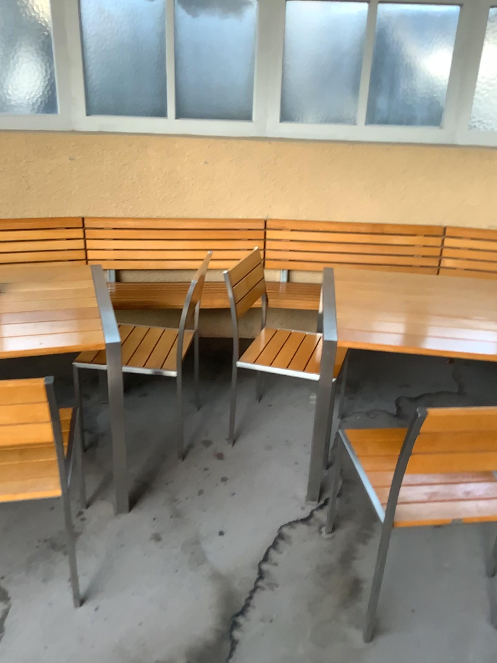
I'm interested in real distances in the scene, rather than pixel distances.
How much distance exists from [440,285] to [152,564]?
1.73 m

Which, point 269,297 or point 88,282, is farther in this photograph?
point 269,297

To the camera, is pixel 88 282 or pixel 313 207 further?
pixel 313 207

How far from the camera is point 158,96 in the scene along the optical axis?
3.24 meters

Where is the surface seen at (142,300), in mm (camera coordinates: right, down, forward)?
(-606, -137, 3158)

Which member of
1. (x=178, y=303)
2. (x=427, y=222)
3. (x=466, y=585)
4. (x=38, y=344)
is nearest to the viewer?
(x=38, y=344)

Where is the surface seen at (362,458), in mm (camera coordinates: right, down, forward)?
(380, 444, 1811)

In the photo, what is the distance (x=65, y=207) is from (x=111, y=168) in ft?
1.17

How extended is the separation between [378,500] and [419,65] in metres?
2.66

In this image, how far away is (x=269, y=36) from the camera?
3.17 meters

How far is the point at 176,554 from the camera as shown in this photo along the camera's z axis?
1.96 metres

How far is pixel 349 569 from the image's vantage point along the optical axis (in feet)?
6.35

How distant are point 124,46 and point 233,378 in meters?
2.00

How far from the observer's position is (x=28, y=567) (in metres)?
1.87

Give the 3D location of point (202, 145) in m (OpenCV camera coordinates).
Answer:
(-0.27, -1.06, 3.25)

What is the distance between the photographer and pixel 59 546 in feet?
6.44

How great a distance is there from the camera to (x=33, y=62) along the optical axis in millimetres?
3057

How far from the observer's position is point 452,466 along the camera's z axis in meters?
1.44

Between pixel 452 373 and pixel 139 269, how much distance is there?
1883mm

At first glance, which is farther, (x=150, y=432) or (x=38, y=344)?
(x=150, y=432)

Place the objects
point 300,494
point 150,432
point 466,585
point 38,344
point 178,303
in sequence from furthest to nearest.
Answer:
point 178,303
point 150,432
point 300,494
point 466,585
point 38,344

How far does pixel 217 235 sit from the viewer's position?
3.35 metres

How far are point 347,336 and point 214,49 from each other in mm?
2098
